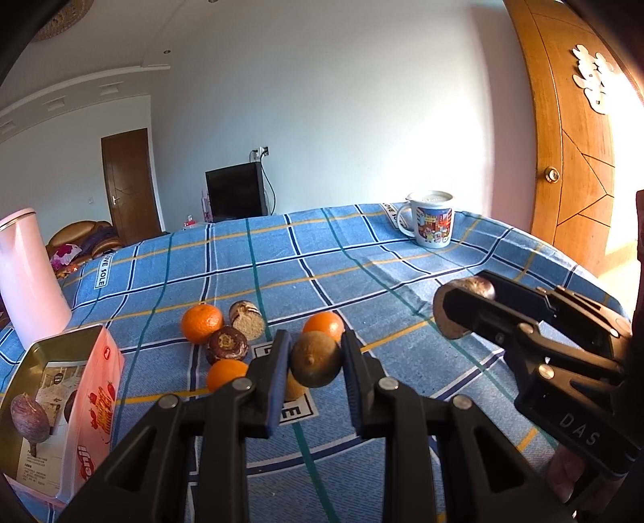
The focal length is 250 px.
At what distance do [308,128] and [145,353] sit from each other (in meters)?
1.512

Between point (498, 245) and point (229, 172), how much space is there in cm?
184.8

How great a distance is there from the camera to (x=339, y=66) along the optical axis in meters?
1.023

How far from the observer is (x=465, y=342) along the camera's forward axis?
19.8 centimetres

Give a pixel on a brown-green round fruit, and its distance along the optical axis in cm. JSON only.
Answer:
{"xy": [315, 362], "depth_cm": 10.4}

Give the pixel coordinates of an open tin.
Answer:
[52,362]

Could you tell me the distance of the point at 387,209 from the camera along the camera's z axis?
1.713ft

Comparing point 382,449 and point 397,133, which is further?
point 397,133

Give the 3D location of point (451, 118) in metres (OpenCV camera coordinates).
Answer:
(0.632, -0.730, 0.841)

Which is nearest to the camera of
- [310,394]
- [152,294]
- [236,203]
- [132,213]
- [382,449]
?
[382,449]

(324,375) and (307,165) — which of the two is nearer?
(324,375)

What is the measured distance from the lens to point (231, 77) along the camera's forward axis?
5.046 feet

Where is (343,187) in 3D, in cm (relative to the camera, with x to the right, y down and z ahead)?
(16.6, -51.6, 136.9)

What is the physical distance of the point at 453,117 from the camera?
0.830 m

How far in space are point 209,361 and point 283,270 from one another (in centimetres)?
21.1

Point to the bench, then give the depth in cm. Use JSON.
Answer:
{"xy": [403, 258], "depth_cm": 39.8}

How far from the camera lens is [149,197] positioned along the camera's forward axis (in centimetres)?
347.1

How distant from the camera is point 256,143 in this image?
5.442 ft

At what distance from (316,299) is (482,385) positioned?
209 mm

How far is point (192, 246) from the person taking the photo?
0.410m
